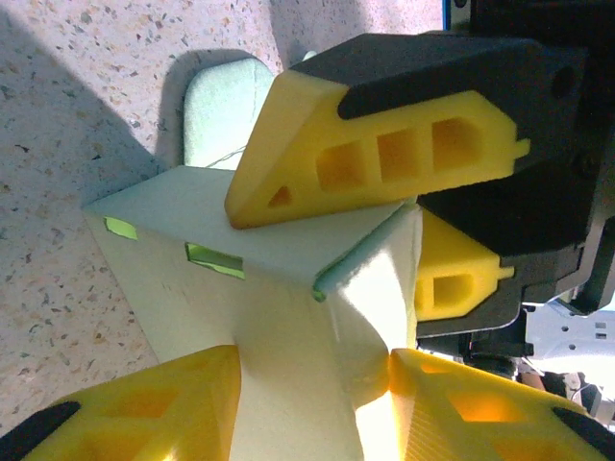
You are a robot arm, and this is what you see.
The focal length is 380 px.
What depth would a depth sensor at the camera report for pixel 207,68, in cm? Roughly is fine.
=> 17 centimetres
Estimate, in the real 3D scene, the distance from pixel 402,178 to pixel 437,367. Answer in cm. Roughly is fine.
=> 4 centimetres
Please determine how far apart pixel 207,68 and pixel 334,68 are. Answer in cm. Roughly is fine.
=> 11 centimetres
